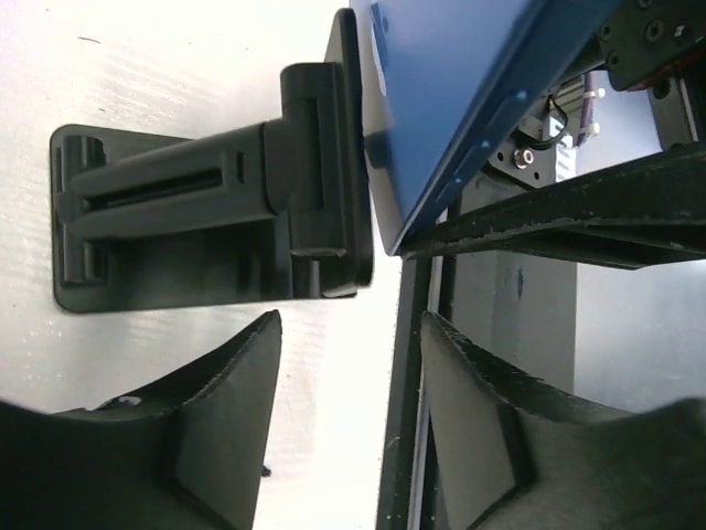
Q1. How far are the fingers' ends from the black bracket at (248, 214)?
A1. 58 millimeters.

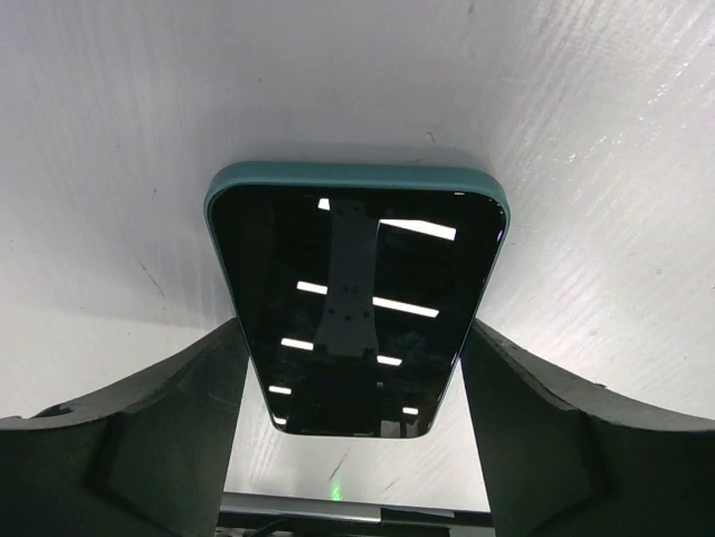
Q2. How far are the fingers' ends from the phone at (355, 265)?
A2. 43 millimeters.

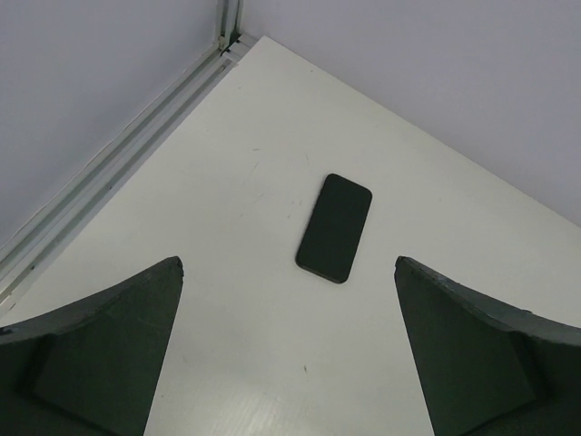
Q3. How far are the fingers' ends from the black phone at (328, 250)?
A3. 308 millimeters.

